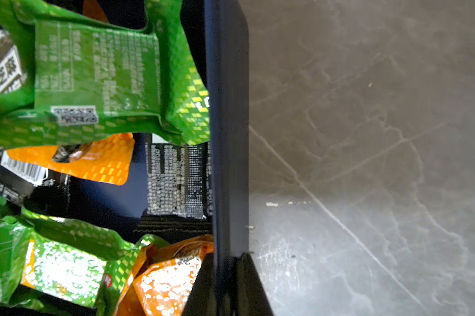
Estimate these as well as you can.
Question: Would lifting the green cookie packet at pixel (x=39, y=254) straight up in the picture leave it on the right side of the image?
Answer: no

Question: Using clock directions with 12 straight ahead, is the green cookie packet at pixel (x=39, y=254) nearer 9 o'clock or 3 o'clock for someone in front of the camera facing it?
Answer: 3 o'clock

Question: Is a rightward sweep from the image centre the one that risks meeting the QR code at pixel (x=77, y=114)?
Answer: no

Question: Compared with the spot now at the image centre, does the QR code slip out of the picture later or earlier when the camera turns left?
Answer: later

